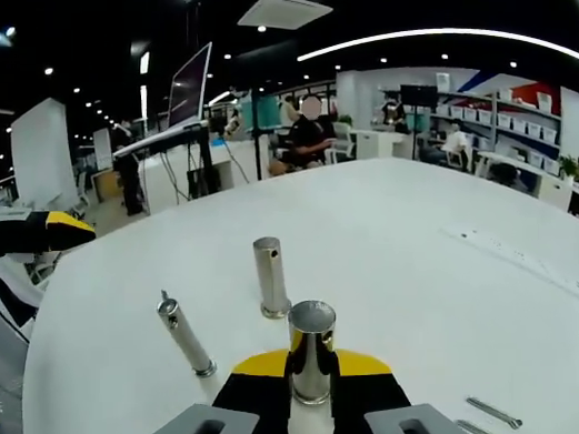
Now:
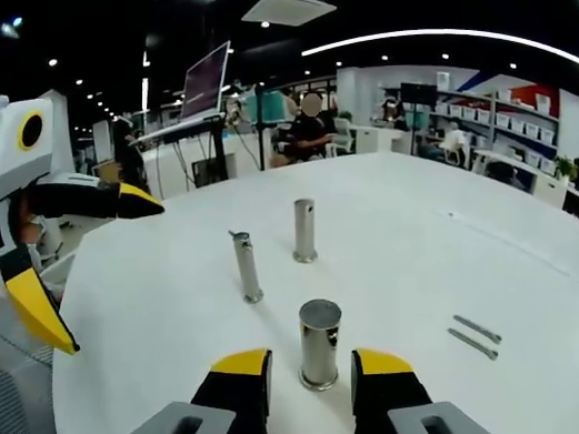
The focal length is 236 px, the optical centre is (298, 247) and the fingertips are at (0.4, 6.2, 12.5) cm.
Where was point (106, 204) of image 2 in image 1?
[37, 237]
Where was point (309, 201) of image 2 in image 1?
[273, 242]
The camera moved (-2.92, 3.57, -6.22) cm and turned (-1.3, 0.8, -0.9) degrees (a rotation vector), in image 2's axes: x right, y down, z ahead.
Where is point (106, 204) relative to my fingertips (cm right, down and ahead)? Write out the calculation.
In image 1: (37, 237)
Lens distortion: too large to triangulate
Estimated depth ~ 14.5 cm
Right of the camera ~ -16.0 cm
Down from the camera ~ -3.5 cm
Offset = (right, down, depth) - fingertips = (-16.0, -3.5, 14.5) - (0.4, 6.2, 12.5) = (-16.4, -9.7, 2.0) cm
Would closing now pinch that exact spot? no
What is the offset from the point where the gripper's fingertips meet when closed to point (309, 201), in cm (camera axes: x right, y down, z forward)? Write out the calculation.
In image 1: (273, 242)
Lens distortion: small
With the camera's turn undone = (273, 242) rotated by (1.3, -0.8, 0.9) degrees = (270, 236)
Disparity in x = 270 - 309 = -39 px
Pixels from centre = 270 - 298 = -28 px
Depth = (focal length * move right - pixels from centre * move ahead) / disparity = (236 * (-2.92) - (-28) * (-6.22)) / (-39) = (-689.12 - 174.16) / (-39) = -863.28 / (-39) = 22.1 cm
Right of the camera = (x - centre x) * depth / focal length = (309 - 298) * 22.1 / 236 = 1.0 cm
Down from the camera = (y - centre y) * depth / focal length = (201 - 247) * 22.1 / 236 = -4.3 cm
Offset = (right, down, depth) - fingertips = (1.0, -4.3, 22.1) - (0.4, 6.2, 12.5) = (0.6, -10.5, 9.6) cm
Would closing now pinch that exact spot? no
